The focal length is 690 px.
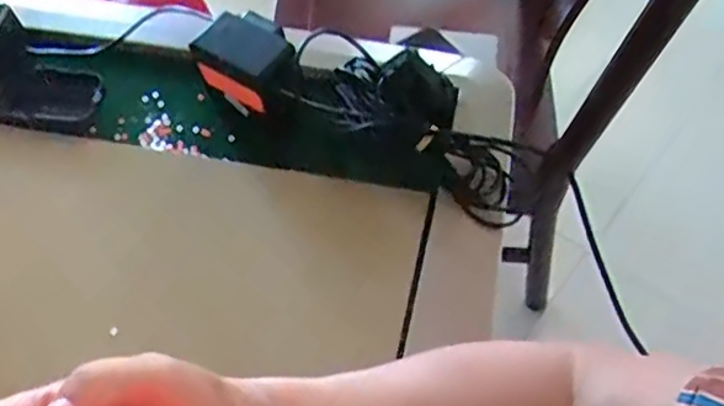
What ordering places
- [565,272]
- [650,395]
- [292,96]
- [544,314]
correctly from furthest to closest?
[544,314] → [565,272] → [292,96] → [650,395]

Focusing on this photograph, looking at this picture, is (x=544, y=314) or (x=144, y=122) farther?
(x=544, y=314)

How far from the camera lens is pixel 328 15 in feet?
3.79

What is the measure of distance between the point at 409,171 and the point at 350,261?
4.00 inches

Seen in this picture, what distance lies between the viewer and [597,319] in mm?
1354

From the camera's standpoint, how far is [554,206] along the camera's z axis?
102.2 cm

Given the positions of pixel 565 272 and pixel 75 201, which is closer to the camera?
pixel 75 201

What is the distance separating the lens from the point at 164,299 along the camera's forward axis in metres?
0.56

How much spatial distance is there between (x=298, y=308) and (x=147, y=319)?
0.13m

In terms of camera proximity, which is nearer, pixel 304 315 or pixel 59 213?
pixel 59 213

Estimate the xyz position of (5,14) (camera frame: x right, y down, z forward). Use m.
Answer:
(-0.318, -0.169, 0.618)

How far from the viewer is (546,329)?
141.2cm

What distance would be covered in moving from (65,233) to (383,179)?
25.2 cm

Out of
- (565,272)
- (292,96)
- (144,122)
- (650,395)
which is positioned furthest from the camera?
(565,272)

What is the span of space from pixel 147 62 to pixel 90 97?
0.232 feet

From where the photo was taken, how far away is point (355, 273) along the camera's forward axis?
1.949 ft

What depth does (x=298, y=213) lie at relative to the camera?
567 mm

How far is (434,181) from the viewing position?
0.53 metres

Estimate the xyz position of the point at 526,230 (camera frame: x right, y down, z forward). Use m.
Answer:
(0.259, 0.044, 1.091)

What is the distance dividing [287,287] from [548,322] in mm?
906

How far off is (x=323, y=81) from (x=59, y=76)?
0.753 ft

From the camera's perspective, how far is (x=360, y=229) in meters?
0.56

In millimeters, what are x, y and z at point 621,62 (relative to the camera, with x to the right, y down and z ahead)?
(304, -165, 811)
